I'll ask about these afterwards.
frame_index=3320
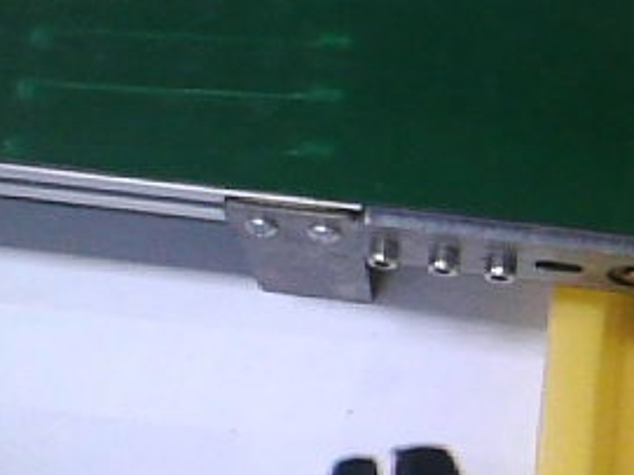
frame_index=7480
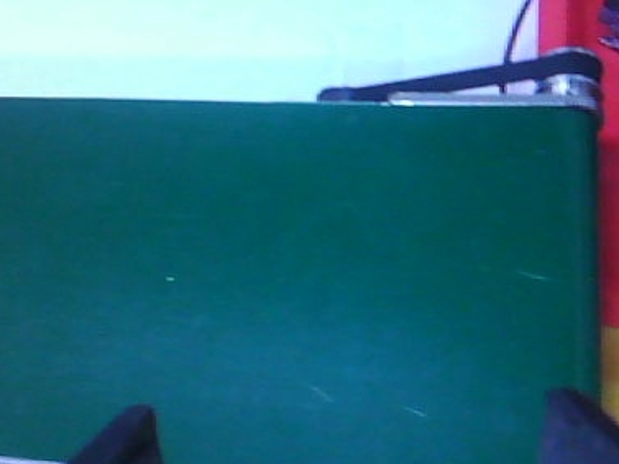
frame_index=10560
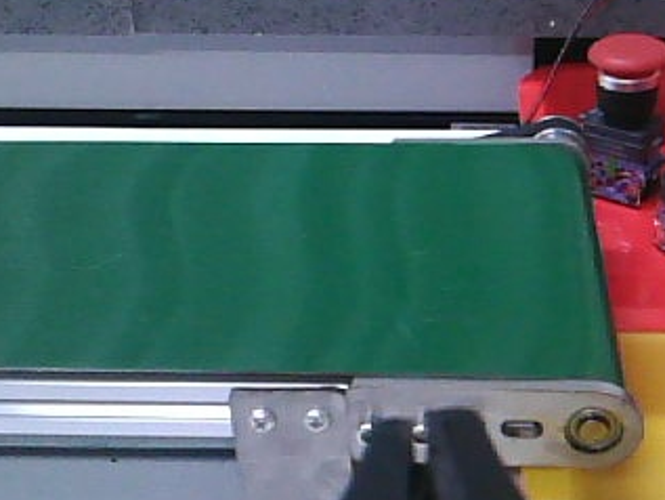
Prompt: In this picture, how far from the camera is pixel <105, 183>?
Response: 15.9 inches

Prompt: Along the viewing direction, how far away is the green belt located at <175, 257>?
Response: 13.9 inches

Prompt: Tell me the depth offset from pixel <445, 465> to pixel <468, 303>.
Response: 8.7 inches

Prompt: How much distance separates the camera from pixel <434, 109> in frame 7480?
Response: 12.2 inches

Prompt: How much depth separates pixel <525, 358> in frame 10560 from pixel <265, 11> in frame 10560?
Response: 10.8 inches

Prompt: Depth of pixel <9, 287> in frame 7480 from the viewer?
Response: 12.2 inches

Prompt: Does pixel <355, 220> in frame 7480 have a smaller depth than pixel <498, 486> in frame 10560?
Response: No

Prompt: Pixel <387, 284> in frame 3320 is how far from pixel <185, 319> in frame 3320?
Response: 2.4 inches

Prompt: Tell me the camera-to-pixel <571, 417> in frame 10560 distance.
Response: 11.2 inches

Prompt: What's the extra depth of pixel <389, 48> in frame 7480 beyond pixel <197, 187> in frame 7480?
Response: 4.1 inches

